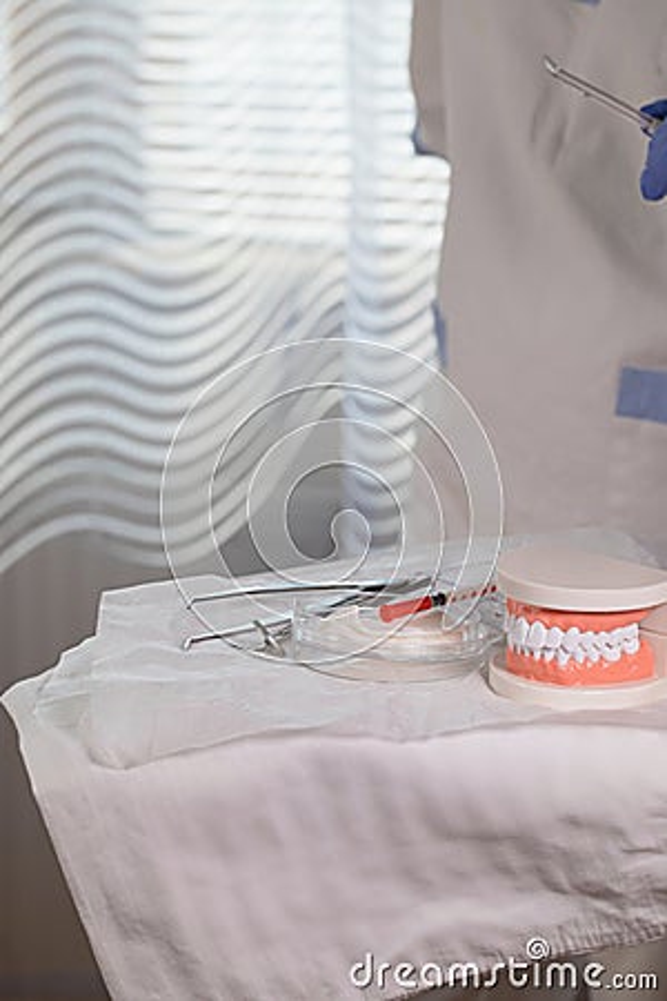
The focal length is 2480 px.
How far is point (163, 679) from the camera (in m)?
1.182
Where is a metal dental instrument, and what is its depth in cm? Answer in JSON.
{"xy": [285, 619], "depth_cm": 124.7}
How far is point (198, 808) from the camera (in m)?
1.084
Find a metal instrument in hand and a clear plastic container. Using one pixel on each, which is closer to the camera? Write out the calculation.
Metal instrument in hand: pixel (603, 96), depth ≈ 132.5 cm
Clear plastic container: pixel (390, 643), depth ≈ 119.7 cm
Compare the depths: 119.7 < 132.5
Answer: clear plastic container
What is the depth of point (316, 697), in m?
1.150
